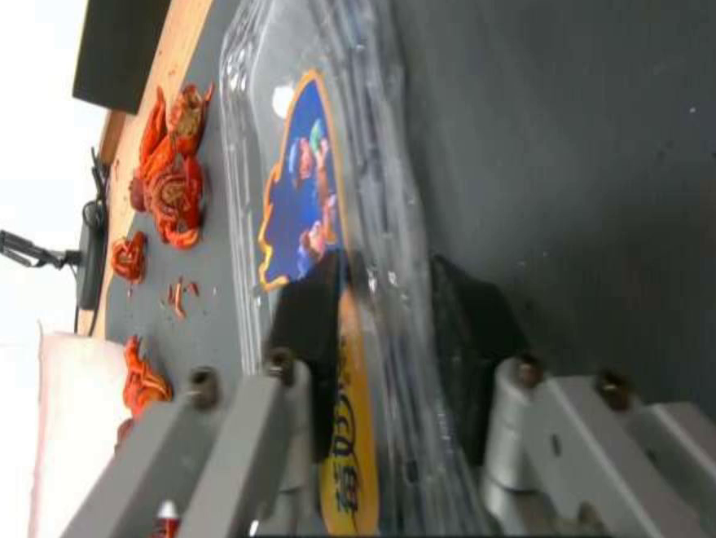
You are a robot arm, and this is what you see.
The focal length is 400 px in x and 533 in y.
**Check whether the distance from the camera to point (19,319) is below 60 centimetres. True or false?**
False.

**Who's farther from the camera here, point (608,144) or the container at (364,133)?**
container at (364,133)

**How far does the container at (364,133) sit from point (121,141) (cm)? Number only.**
63.4

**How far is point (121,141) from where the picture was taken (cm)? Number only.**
62.7

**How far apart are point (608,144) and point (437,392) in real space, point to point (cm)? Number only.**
6.6

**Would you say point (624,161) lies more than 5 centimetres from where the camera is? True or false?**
True.

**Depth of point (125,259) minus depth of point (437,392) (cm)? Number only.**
32.0

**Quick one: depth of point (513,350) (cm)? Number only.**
8.7

